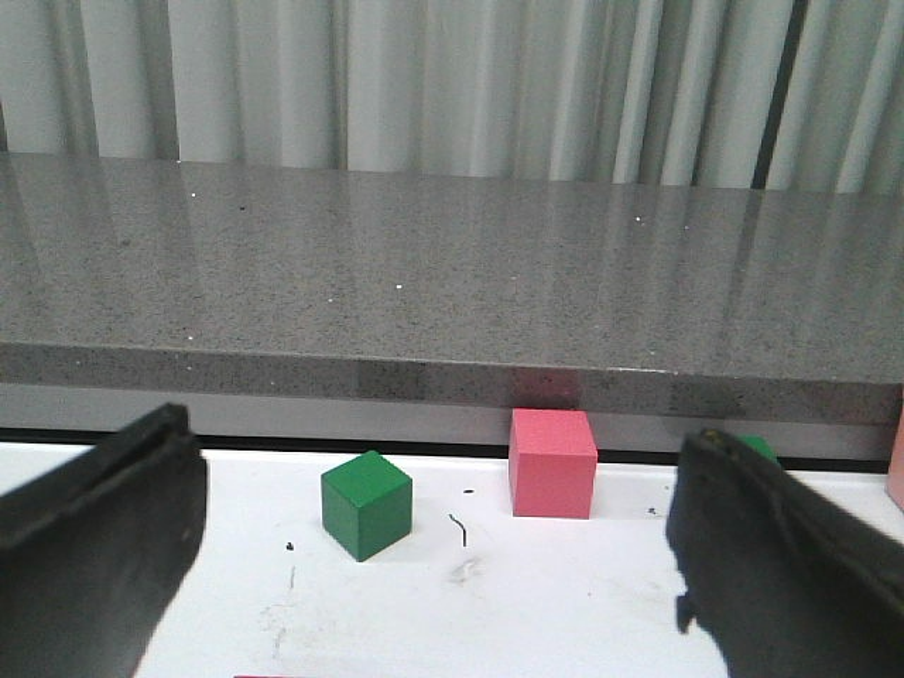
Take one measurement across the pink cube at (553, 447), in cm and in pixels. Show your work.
Physical span ≈ 8.1 cm
Opposite edges: (550, 515), (555, 409)
Apparent span = √((555 − 550)² + (515 − 409)²) = 106 px
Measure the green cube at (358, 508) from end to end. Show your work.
Physical span ≈ 7.3 cm
Opposite edges: (324, 526), (411, 482)
Apparent span = √((411 − 324)² + (526 − 482)²) = 97 px
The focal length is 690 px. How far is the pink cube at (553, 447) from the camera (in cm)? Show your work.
Distance from the camera = focal length × physical span / apparent span = 690 × 8.1 / 106 = 52.7 cm
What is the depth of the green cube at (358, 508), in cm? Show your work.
Distance from the camera = focal length × physical span / apparent span = 690 × 7.3 / 97 = 51.9 cm
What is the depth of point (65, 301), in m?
0.628
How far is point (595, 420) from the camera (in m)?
0.584
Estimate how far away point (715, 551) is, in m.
0.092
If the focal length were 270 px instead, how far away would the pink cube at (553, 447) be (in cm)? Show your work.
Distance from the camera = focal length × physical span / apparent span = 270 × 8.1 / 106 = 20.6 cm
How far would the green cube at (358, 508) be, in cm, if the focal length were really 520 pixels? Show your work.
Distance from the camera = focal length × physical span / apparent span = 520 × 7.3 / 97 = 39.1 cm
